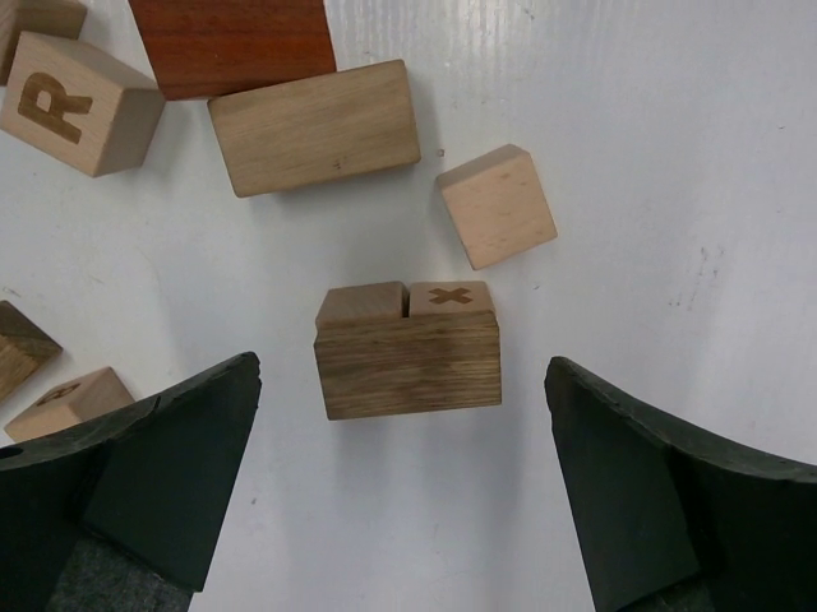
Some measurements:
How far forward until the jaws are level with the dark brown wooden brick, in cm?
0.7 centimeters
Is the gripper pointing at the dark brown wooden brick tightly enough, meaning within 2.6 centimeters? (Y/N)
Y
